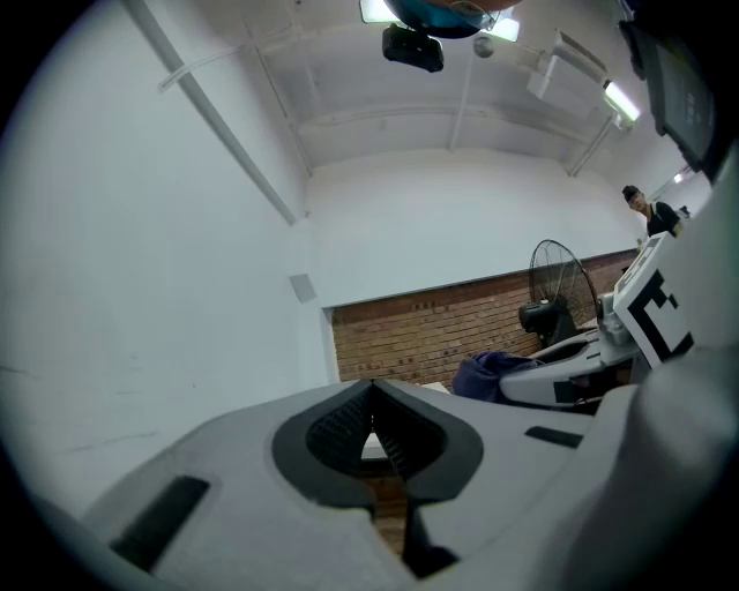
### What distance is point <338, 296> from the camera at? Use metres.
It's about 1.337 m away.

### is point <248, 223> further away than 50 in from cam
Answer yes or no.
no

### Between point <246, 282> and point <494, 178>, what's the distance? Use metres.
Roughly 2.519 m in a straight line.

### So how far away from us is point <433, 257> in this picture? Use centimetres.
Roughly 133.5 cm.

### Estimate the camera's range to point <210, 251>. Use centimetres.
Approximately 55.4 cm.

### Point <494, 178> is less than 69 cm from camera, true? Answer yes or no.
no

